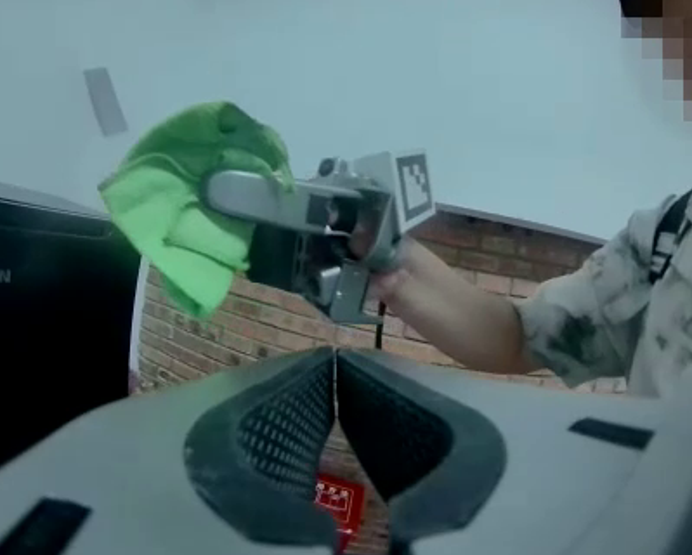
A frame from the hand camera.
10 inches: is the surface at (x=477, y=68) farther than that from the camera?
Yep.

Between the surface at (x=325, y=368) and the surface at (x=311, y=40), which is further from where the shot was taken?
The surface at (x=311, y=40).

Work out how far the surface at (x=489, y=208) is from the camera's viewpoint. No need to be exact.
23 inches.

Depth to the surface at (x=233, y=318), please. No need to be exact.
32 inches.

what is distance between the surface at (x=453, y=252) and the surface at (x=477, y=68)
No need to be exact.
21 inches.

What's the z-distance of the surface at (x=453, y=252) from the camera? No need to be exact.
29 inches.

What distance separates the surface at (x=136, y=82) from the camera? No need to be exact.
21 inches.

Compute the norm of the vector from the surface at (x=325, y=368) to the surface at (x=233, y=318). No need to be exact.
31 inches.

